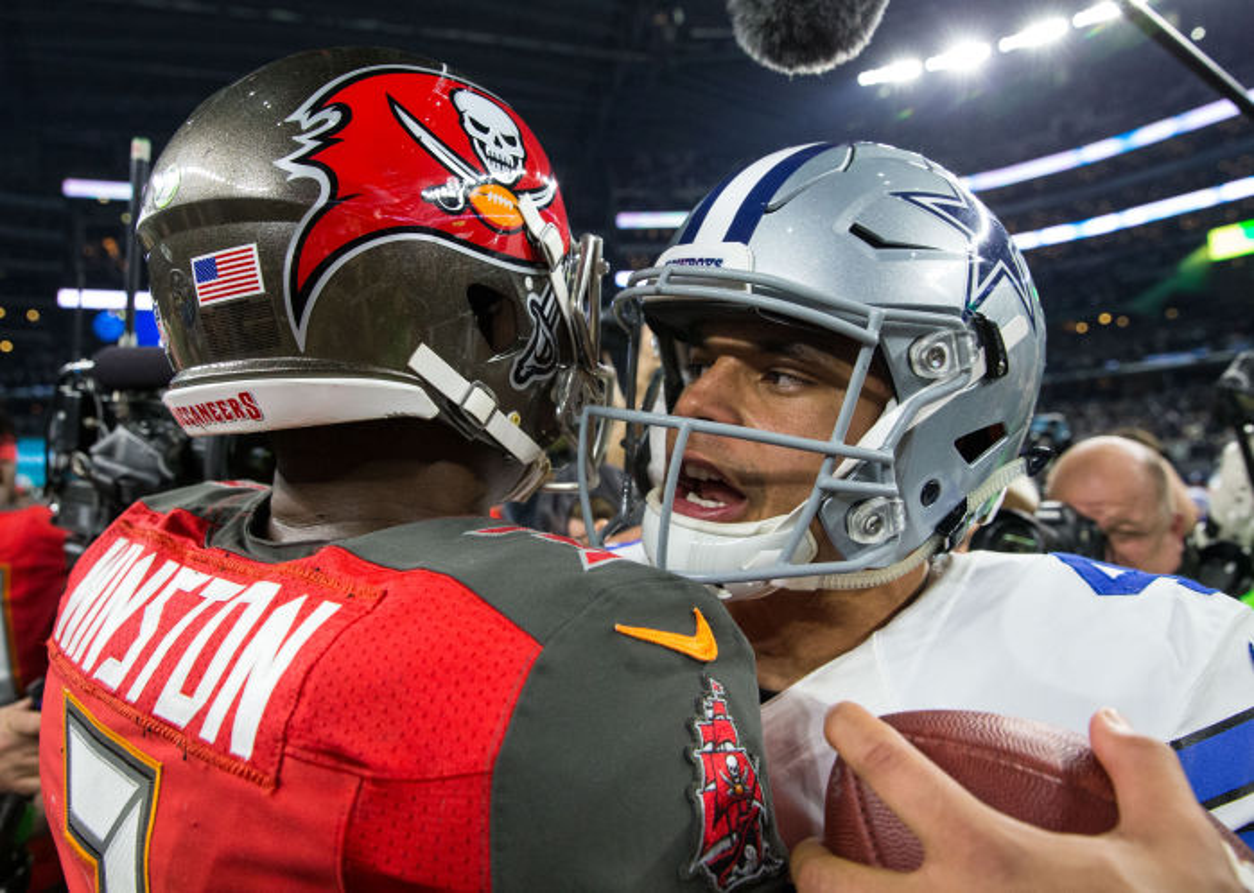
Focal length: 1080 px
Teleop here, how wide is the pewter football helmet @ (368, 260) so I can set the jaws?
About 26 centimeters.

From the camera, how far is the pewter football helmet @ (368, 260)?
About 73 centimeters.

Compute the depth of the red pirate flag decal @ (411, 173) in camera coordinates.
About 75 centimeters.

